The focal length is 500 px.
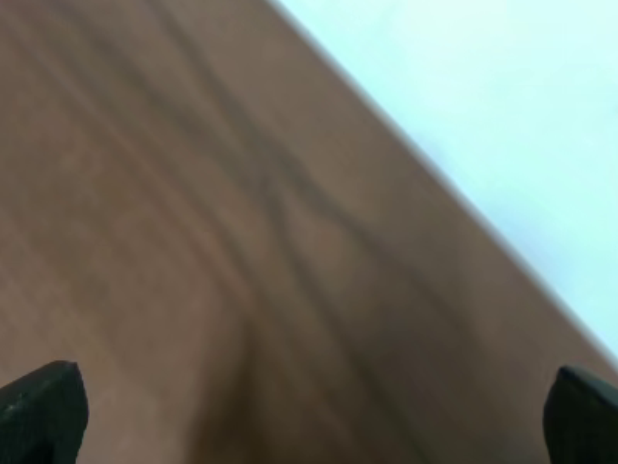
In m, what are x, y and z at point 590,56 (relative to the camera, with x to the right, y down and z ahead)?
(0.148, -0.092, 0.257)

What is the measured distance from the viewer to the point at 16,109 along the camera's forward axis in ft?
0.77

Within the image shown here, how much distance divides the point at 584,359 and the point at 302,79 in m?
0.24

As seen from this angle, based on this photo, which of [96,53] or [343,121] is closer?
[96,53]

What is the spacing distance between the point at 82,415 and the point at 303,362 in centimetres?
13.6

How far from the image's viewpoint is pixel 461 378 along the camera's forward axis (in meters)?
0.25

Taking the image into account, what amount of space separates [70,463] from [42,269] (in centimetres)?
13.1

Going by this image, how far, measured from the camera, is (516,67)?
0.931ft

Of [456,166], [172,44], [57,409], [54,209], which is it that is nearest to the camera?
[57,409]

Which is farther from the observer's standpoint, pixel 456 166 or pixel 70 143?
pixel 456 166

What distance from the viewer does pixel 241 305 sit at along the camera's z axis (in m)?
0.23

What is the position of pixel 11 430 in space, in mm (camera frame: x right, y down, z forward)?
(-44, 29, 75)

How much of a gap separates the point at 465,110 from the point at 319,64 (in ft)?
0.33

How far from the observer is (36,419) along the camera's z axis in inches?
3.19

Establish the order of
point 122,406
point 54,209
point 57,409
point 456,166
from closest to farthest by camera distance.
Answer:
point 57,409 → point 122,406 → point 54,209 → point 456,166

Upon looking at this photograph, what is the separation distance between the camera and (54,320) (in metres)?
0.20

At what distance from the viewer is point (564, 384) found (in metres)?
0.09

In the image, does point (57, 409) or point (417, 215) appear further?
point (417, 215)

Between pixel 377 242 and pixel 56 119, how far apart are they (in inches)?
6.80

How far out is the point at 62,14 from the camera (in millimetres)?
270

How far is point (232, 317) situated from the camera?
0.738 feet

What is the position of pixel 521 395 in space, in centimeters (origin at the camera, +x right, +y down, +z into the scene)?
(11.0, 8.4, 26.0)

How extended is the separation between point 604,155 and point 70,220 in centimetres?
27.6
